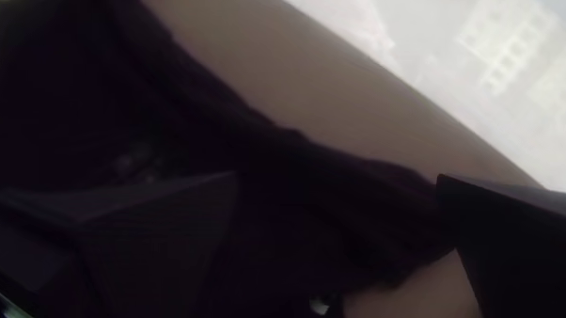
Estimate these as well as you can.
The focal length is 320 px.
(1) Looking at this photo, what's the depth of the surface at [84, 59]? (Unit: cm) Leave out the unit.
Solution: 32.1
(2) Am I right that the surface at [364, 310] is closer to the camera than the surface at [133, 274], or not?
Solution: No.
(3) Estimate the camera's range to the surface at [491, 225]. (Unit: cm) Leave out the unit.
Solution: 6.9
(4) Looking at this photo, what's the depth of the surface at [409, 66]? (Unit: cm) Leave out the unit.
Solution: 60.3
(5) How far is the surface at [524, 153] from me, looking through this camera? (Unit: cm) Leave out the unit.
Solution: 53.1
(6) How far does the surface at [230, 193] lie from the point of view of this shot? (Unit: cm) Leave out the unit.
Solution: 10.3
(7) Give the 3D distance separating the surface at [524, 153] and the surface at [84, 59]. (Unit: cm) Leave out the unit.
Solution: 76.9
